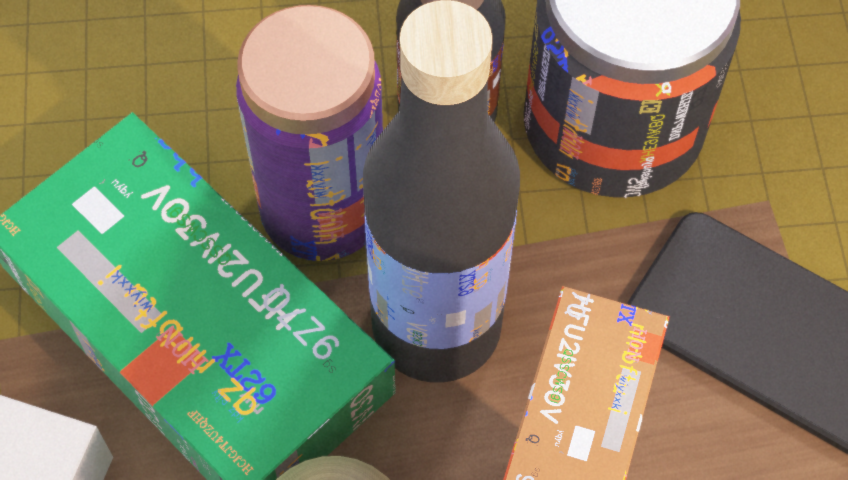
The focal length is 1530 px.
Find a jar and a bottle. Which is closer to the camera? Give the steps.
Jar: at (309, 127), depth ≈ 61.0 cm
Bottle: at (440, 203), depth ≈ 55.3 cm
Comparison: 55.3 < 61.0
Closer to the camera: bottle
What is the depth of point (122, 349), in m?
0.654
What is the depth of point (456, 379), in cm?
69.2
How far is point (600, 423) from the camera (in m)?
0.481
